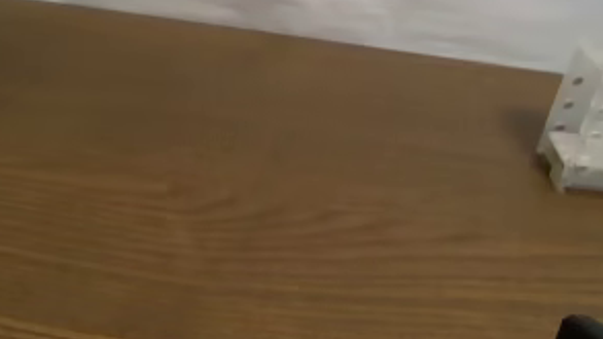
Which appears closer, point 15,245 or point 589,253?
point 15,245

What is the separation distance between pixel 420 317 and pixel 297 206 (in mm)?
101

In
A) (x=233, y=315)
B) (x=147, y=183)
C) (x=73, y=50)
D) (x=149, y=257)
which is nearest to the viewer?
(x=233, y=315)

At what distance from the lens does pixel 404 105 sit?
549 mm

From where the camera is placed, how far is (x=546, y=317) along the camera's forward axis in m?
0.37

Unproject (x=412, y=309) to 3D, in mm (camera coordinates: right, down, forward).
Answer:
(56, 72, 363)

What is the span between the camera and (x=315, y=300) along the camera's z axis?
1.171 feet

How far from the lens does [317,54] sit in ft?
1.99

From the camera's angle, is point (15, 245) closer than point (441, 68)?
Yes

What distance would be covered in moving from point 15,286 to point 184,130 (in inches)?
6.95

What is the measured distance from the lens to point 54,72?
1.674 ft

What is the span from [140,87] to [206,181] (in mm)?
130

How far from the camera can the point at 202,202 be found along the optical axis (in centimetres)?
40.8

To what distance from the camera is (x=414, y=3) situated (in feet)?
2.00

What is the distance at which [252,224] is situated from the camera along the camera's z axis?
0.40 meters

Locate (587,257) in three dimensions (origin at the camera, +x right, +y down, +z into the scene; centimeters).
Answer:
(16.6, 5.1, 42.2)

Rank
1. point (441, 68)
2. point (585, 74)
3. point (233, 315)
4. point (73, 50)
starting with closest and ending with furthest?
point (233, 315)
point (585, 74)
point (73, 50)
point (441, 68)

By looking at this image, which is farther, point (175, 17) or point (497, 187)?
point (175, 17)

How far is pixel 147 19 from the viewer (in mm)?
618

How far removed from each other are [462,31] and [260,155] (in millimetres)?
265

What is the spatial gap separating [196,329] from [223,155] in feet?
0.50

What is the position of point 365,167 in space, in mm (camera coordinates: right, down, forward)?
(42, -2, 466)

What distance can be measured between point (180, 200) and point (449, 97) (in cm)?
26.8
